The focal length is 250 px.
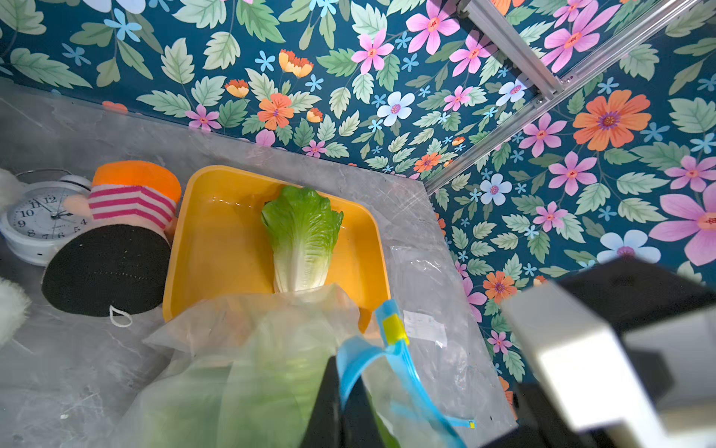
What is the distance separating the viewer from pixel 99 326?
29.6 cm

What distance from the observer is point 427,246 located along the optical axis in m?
0.71

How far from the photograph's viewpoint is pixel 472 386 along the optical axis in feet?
1.94

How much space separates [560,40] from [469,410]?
2.457 feet

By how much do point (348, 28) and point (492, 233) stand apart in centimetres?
62.3

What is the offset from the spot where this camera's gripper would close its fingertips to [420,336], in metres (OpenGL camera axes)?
(0.165, -0.182, -0.462)

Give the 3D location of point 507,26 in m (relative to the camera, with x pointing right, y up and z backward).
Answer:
(0.278, 0.321, -0.429)

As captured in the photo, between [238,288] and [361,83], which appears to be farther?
[361,83]

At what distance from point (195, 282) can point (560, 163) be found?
0.81 metres

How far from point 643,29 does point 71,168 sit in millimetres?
1003

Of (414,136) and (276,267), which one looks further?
(414,136)

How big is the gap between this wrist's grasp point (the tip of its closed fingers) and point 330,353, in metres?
0.17

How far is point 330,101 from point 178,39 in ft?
0.86

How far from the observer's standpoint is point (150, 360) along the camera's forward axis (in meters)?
0.31

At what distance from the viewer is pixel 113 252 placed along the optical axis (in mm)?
259

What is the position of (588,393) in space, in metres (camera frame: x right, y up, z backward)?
(0.069, -0.044, -0.071)

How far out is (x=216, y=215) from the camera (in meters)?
0.42

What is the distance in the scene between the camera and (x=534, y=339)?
0.251 ft

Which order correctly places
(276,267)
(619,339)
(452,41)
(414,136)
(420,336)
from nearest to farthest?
(619,339)
(276,267)
(452,41)
(420,336)
(414,136)

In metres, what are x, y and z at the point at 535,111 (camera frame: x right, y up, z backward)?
(0.478, 0.270, -0.628)

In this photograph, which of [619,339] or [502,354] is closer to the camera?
[619,339]

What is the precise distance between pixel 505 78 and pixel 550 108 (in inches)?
6.43

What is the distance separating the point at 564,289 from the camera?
0.09m

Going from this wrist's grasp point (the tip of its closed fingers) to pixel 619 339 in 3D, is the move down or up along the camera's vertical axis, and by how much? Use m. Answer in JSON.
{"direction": "up", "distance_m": 0.022}

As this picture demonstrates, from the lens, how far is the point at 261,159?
1.730 ft

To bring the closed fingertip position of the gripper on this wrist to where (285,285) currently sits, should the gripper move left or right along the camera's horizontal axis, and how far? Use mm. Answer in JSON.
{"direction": "left", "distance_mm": 92}

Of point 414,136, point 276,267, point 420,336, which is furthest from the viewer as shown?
point 414,136
